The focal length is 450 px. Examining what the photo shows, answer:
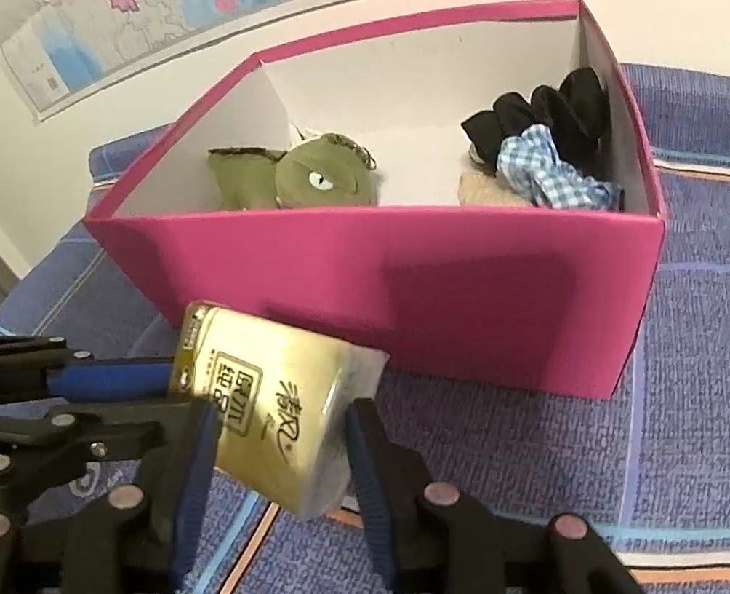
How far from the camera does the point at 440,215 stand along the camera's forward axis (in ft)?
0.46

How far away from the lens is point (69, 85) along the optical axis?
0.51 meters

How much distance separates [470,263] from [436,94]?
0.25m

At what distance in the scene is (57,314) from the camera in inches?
14.38

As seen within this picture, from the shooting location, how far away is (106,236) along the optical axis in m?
0.23

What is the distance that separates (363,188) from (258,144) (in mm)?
145

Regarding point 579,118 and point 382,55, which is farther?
point 382,55

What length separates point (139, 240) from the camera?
0.717ft

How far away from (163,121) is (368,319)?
472 mm

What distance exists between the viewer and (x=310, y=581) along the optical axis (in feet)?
0.53

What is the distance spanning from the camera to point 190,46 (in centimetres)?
41.1

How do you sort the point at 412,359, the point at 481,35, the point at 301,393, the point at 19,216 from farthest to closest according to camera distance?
1. the point at 19,216
2. the point at 481,35
3. the point at 412,359
4. the point at 301,393

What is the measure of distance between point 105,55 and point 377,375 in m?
0.57

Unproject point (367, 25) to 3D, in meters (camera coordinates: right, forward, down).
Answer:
(0.011, 0.313, -0.216)

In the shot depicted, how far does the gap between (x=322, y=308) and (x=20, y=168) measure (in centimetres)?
95.7

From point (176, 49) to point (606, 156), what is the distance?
0.44m

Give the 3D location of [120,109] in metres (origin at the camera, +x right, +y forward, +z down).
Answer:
(-0.332, 0.522, -0.269)

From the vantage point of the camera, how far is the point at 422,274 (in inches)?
6.48

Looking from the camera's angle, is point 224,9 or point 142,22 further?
point 142,22

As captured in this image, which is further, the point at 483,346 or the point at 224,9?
the point at 224,9

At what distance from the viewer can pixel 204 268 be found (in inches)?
8.52

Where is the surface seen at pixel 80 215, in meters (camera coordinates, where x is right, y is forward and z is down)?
(-0.592, 0.798, -0.178)

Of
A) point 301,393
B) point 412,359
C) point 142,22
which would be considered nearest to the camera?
point 301,393
